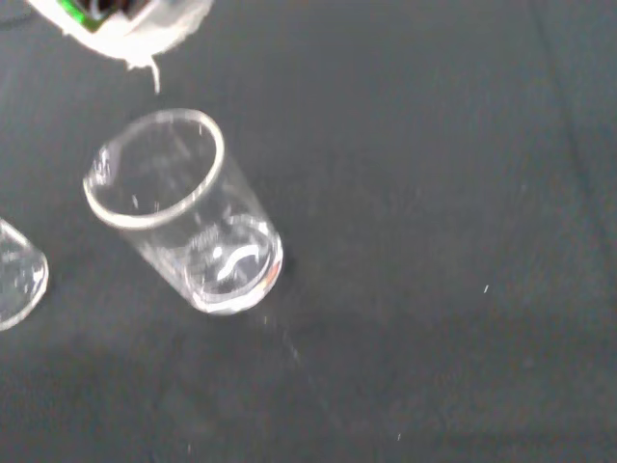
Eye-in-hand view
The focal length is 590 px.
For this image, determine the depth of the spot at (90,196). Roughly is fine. about 28 centimetres
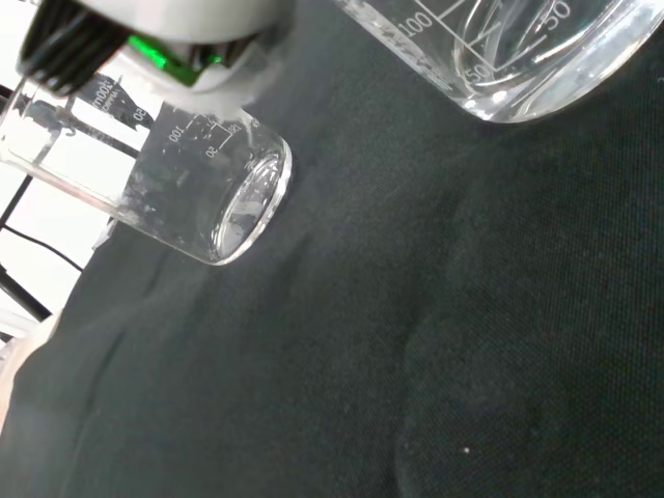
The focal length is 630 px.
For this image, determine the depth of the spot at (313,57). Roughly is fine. about 30 centimetres
